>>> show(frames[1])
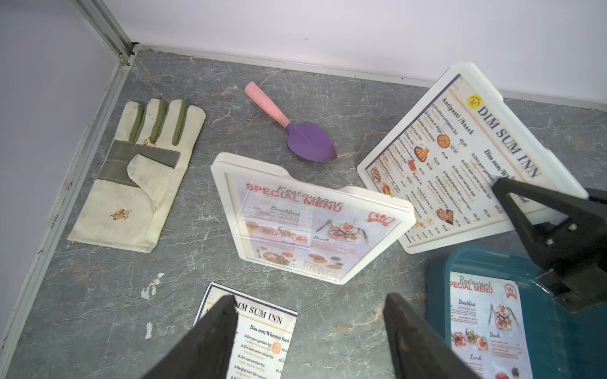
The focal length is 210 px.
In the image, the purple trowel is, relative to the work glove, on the right.
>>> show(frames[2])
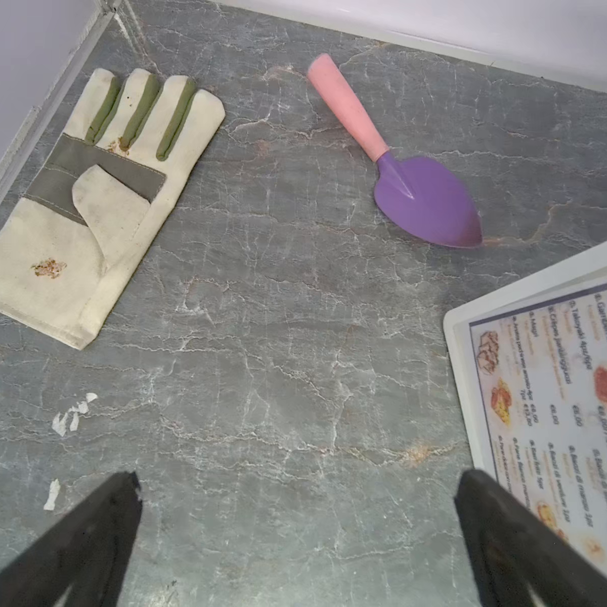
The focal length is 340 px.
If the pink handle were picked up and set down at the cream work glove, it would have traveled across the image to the left.
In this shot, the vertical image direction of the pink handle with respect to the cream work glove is up.
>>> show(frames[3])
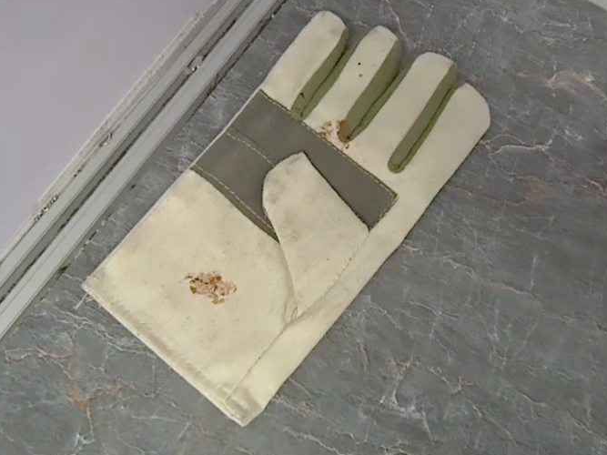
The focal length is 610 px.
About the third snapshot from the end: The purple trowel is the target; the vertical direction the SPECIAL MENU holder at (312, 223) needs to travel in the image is up.
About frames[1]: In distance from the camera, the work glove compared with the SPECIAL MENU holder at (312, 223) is farther.
